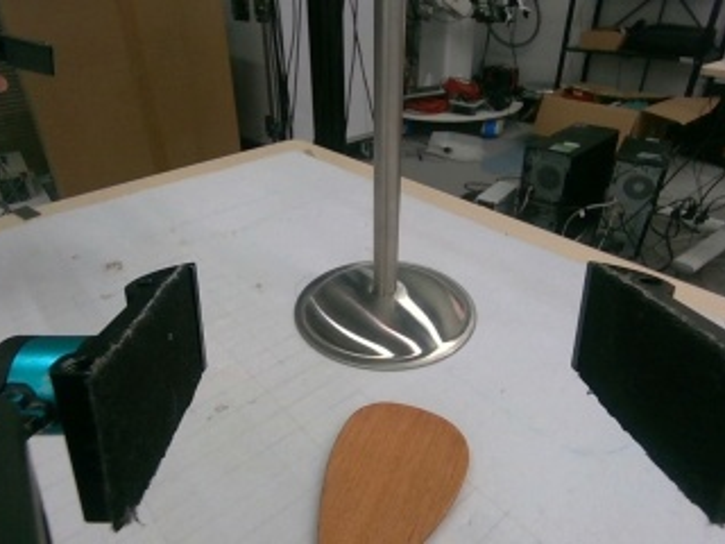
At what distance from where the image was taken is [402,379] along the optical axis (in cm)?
34.3

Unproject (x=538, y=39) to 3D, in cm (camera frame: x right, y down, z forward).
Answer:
(116.7, -155.1, 333.1)

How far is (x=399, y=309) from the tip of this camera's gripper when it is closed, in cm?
29.0

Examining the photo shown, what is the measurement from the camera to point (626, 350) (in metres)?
0.081

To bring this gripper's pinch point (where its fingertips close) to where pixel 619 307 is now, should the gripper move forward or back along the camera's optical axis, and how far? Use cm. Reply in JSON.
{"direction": "back", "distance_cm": 3.0}

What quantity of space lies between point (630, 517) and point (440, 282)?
0.226 metres

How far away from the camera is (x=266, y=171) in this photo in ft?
2.275

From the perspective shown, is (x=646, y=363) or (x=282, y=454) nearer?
(x=646, y=363)

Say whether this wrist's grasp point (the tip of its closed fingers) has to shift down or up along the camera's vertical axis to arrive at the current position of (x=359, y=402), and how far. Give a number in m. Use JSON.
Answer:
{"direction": "down", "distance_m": 0.079}

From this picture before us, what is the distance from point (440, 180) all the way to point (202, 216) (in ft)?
6.636

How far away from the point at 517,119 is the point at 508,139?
0.430m

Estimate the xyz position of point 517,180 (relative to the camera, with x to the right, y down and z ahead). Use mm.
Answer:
(733, -436, 2378)

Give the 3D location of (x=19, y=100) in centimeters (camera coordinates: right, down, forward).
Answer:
(-163.8, -81.7, 224.8)

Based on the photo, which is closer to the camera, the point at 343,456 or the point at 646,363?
the point at 646,363

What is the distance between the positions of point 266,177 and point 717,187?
2413mm

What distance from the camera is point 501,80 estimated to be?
3.347 metres

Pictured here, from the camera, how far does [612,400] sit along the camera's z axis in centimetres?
8.5

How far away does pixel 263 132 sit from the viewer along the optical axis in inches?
99.12

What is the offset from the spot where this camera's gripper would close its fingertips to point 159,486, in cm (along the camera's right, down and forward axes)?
(-11.7, 11.4, 15.7)

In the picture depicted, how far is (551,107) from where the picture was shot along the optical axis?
2664mm

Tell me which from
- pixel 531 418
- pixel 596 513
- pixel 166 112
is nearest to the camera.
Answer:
pixel 596 513

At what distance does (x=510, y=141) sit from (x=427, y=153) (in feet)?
1.811

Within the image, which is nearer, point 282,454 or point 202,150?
point 282,454

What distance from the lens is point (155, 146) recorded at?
1962 millimetres

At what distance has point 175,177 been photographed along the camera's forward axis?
0.703m

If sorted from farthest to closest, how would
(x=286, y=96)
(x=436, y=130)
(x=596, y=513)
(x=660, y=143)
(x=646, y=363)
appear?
(x=436, y=130) → (x=660, y=143) → (x=286, y=96) → (x=596, y=513) → (x=646, y=363)

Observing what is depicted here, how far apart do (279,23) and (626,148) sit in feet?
4.062
